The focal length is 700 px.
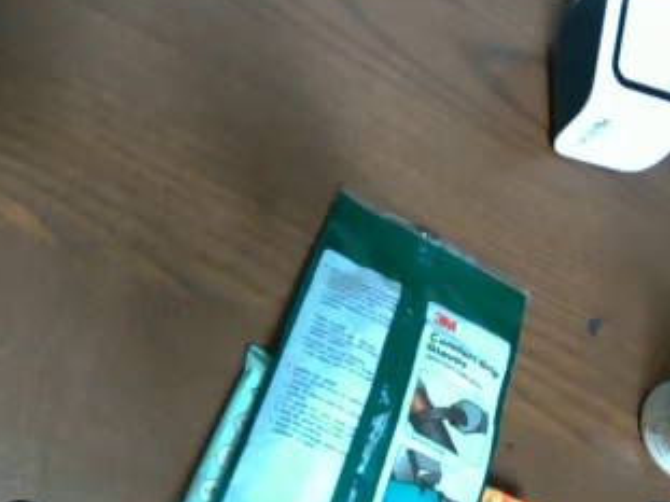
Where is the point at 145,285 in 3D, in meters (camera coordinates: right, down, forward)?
(-0.103, 0.019, 0.379)

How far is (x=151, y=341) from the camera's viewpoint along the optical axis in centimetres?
37.1

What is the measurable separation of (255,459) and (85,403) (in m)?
0.092

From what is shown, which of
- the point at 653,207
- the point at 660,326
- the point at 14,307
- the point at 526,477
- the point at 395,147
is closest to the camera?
the point at 14,307

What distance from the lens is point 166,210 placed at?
397 mm

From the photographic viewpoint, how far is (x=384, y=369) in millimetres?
381

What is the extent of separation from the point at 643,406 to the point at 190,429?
1.012ft

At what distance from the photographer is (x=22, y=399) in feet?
1.113

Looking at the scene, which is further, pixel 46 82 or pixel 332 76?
pixel 332 76

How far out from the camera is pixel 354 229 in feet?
1.399

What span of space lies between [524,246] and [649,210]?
0.125 metres

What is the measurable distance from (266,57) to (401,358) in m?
0.211

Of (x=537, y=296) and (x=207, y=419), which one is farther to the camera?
(x=537, y=296)

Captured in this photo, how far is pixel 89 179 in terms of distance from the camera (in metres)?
0.387

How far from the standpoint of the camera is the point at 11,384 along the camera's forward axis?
339mm

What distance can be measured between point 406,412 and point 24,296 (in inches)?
8.17

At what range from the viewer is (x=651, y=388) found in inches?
18.97

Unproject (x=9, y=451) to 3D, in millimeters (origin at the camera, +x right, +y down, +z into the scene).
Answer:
(-157, 96, 330)

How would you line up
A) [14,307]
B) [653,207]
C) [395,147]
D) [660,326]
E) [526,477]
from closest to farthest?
[14,307] → [526,477] → [395,147] → [660,326] → [653,207]

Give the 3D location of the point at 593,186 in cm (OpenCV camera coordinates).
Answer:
(19.1, -4.7, 52.0)

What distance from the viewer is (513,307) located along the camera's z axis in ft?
1.467

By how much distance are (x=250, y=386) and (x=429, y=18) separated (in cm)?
30.2

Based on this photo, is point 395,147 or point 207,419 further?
point 395,147
